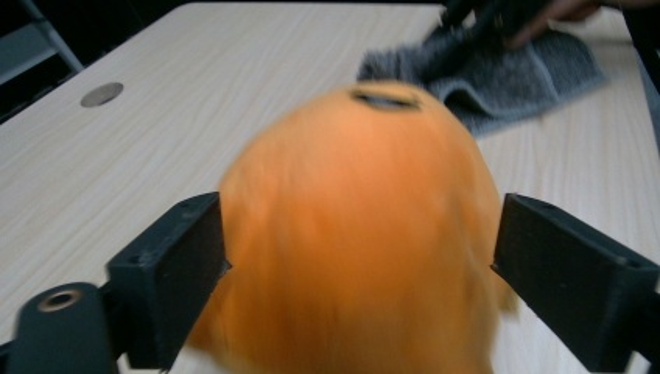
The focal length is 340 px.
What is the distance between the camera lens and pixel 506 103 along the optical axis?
261mm

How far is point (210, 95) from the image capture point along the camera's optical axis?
351mm

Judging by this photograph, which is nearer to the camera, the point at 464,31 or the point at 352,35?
the point at 464,31

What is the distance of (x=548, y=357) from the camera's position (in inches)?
6.10

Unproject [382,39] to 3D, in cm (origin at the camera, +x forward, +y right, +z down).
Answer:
(37.1, 5.7, -16.2)

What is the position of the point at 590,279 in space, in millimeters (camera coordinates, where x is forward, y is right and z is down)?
(65, 50, 18)

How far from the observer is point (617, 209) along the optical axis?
0.652 ft

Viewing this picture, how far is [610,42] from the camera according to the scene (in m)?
0.306

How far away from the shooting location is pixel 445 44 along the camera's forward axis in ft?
0.833

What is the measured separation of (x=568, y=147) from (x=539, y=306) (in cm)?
20.4

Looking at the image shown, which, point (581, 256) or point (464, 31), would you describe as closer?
point (581, 256)

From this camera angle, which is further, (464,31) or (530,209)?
(464,31)

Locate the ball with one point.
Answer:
[351,218]

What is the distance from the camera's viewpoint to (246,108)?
1.067 ft

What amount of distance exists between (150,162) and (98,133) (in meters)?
0.094

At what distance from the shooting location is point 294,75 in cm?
35.1

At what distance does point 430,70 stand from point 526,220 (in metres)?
0.209

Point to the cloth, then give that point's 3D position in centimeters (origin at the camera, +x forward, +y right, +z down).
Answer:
[506,74], at (25.9, 13.6, -8.7)

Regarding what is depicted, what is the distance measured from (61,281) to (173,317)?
225 mm
